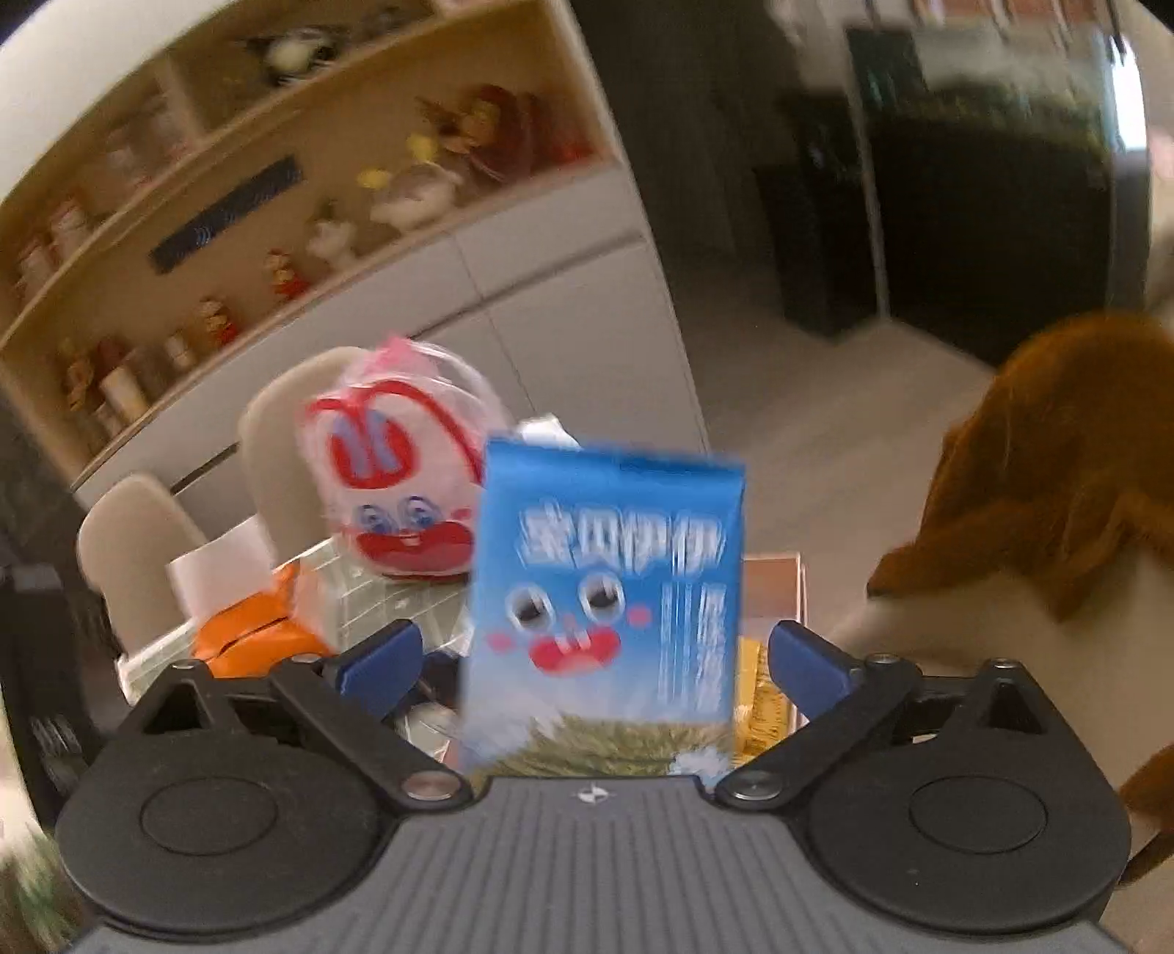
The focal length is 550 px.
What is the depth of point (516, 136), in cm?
127.6
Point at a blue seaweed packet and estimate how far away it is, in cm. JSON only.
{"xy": [596, 704], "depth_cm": 11.7}
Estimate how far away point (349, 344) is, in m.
1.142
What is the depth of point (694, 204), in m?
2.836
